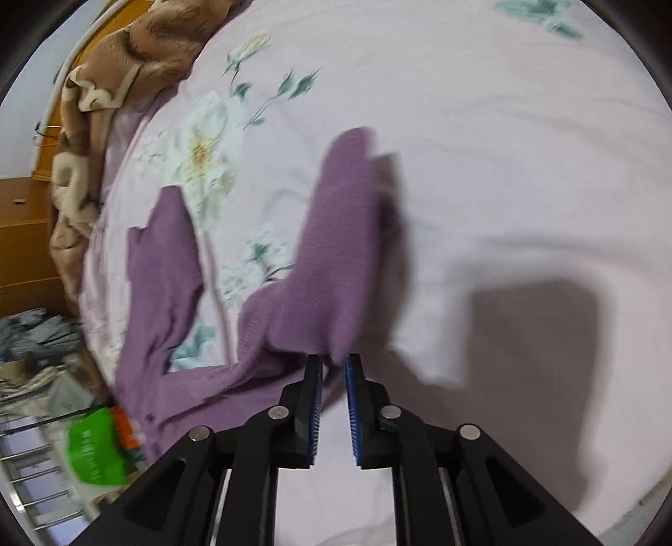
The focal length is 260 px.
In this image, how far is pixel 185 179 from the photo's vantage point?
0.292 meters

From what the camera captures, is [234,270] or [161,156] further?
[161,156]

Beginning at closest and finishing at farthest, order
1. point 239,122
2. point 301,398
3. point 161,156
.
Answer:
1. point 301,398
2. point 239,122
3. point 161,156

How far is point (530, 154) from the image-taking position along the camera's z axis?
102 mm

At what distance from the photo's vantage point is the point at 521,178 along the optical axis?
107 millimetres

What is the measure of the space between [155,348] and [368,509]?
14.37 inches

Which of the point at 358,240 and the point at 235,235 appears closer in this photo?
the point at 358,240

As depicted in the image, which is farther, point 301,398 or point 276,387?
point 276,387

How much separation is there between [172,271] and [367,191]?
276 mm

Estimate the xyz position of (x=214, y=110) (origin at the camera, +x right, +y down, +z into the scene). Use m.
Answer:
(-0.157, -0.245, 0.255)

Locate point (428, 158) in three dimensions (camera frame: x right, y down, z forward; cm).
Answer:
(6.1, -8.7, 14.2)

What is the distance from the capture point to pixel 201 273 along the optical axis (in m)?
0.272

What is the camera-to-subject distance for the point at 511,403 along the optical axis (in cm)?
11.5

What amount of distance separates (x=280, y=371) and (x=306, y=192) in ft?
0.451

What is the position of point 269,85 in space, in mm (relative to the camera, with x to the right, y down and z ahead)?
(-70, -228, 209)

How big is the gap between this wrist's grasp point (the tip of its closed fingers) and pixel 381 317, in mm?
46

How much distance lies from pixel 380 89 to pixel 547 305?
192mm

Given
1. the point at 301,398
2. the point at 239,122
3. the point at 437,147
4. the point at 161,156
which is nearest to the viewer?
the point at 301,398

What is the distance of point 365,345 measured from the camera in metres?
0.164

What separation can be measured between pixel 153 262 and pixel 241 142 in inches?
9.10

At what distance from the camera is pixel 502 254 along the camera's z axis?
0.115 meters

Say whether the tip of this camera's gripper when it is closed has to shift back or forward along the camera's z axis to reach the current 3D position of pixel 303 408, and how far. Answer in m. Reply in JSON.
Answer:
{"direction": "back", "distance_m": 0.051}

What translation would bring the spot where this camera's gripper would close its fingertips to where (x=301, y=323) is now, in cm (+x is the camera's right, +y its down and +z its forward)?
(-1.7, -2.1, 0.6)

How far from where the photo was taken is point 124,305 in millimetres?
450

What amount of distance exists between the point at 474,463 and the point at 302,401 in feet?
0.188

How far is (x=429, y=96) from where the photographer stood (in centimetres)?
13.6

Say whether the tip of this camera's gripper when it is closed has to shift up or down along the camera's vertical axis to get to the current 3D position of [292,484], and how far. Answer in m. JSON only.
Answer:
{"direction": "down", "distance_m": 0.137}
